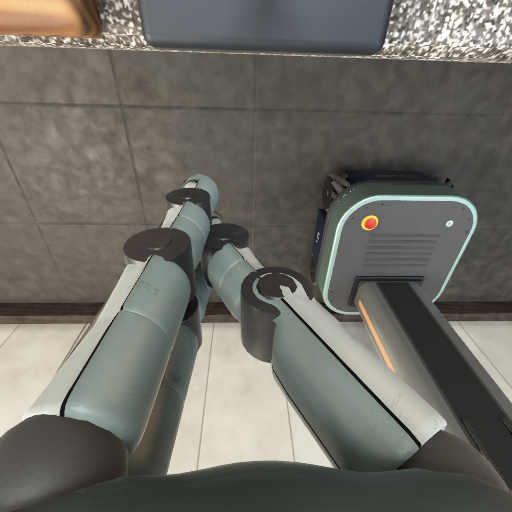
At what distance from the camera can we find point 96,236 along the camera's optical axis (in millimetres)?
1100

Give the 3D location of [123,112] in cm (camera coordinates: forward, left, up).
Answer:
(86.4, 40.1, 43.4)

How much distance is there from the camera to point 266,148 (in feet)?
3.08

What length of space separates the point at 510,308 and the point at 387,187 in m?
1.06

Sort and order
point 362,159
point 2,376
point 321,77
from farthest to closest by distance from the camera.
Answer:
point 2,376
point 362,159
point 321,77

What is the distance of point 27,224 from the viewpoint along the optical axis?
3.483ft

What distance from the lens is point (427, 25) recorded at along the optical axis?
184 mm

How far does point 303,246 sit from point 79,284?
0.97 meters

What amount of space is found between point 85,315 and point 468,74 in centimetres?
161.6

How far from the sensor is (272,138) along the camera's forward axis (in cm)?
92.0

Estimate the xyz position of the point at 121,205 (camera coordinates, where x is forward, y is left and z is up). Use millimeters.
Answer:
(1032, 487, 183)

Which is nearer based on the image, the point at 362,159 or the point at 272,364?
the point at 272,364

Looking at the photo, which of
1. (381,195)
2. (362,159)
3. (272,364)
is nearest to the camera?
(272,364)

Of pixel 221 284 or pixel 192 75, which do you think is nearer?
pixel 221 284

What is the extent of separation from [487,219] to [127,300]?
4.657 feet

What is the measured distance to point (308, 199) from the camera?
3.424 feet

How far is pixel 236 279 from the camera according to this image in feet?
0.28

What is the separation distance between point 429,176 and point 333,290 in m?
0.48

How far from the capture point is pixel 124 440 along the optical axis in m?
0.04

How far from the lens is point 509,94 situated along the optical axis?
0.87 meters

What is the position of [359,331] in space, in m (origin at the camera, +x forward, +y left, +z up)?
(1.258, -0.456, -0.333)

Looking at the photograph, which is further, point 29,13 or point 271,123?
point 271,123

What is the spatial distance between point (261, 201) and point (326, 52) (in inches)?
35.07
